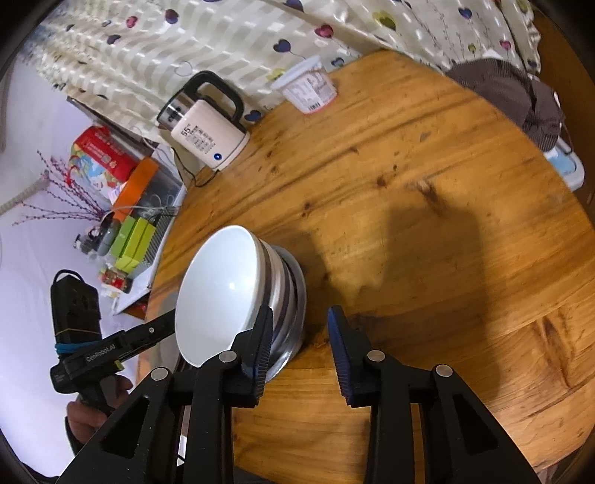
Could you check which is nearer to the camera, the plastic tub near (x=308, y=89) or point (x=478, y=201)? point (x=478, y=201)
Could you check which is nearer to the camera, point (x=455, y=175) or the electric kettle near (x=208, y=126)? point (x=455, y=175)
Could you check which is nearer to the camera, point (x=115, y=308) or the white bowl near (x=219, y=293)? white bowl near (x=219, y=293)
